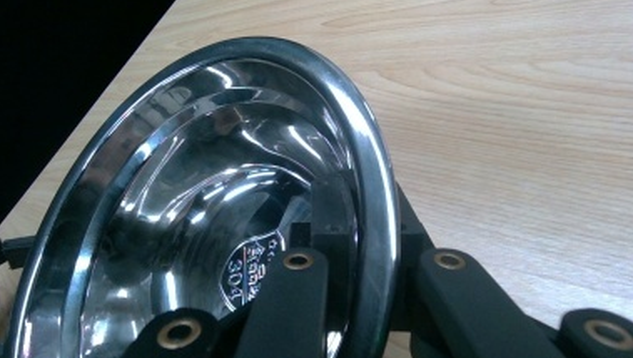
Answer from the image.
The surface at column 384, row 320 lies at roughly 2.8 inches from the camera.
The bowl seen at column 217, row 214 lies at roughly 7.1 inches from the camera.
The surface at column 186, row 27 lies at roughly 17.3 inches from the camera.
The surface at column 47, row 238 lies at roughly 6.4 inches from the camera.
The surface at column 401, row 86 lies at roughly 8.2 inches from the camera.
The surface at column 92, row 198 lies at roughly 6.8 inches from the camera.
